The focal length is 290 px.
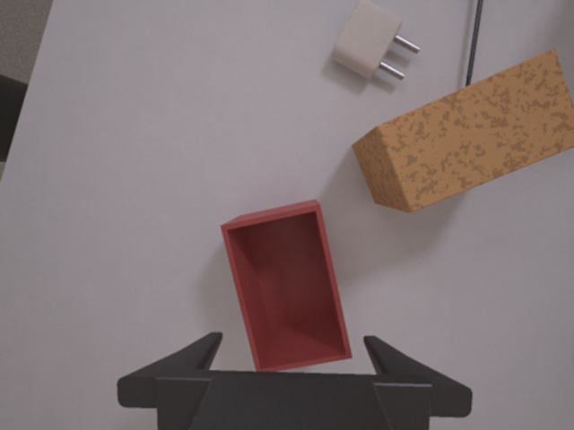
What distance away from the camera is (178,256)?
0.225 meters

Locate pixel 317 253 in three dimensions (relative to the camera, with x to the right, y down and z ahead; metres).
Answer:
(0.023, 0.029, 0.216)

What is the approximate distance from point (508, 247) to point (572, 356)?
0.098 m

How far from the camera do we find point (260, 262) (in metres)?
0.219

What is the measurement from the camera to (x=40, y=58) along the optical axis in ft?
0.703

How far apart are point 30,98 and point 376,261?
28.5 centimetres

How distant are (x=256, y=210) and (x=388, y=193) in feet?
0.317

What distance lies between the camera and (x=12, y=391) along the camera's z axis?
24.6cm

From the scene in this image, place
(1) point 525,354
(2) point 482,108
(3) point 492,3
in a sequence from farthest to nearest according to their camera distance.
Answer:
1. (1) point 525,354
2. (3) point 492,3
3. (2) point 482,108

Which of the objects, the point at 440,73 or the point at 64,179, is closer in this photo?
the point at 440,73

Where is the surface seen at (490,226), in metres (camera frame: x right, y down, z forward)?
(0.147, 0.008, 0.210)

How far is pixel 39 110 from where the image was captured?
218mm

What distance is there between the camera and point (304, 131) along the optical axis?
21.0 cm

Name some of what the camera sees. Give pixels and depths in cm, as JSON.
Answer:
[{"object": "box", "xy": [469, 136], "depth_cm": 13.6}, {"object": "bin", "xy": [287, 287], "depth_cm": 22.0}, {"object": "screwdriver", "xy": [473, 42], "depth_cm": 19.1}, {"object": "plug", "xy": [369, 40], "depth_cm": 18.8}]

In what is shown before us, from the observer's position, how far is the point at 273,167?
0.702 ft

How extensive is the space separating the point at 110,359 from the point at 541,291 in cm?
33.7

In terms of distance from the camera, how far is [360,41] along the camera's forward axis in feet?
0.616

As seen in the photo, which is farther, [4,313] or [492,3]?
[4,313]
